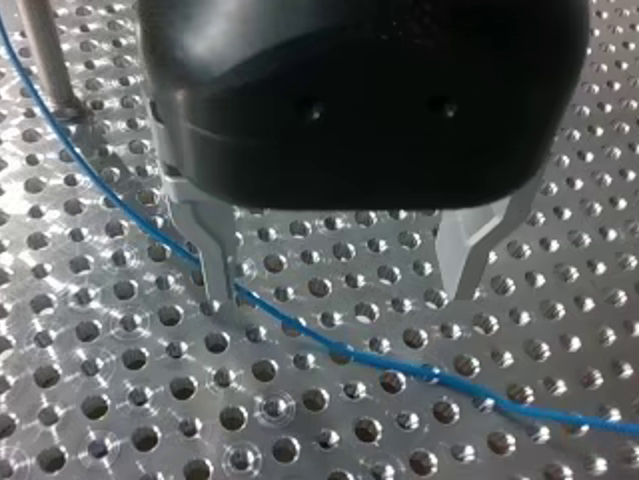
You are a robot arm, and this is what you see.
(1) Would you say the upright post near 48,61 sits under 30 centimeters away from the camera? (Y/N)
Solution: Y.
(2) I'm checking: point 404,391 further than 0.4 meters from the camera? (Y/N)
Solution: N.
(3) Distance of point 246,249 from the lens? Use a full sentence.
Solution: In camera coordinates, point 246,249 has a depth of 23.7 centimeters.
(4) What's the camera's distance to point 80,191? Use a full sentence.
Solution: Seen from the camera, point 80,191 lies at a depth of 24.4 centimeters.
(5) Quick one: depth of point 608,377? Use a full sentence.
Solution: Seen from the camera, point 608,377 lies at a depth of 22.4 centimeters.
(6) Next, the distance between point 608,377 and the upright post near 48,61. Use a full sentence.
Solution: Taking depth into account, point 608,377 and the upright post near 48,61 are 24.6 centimeters apart.
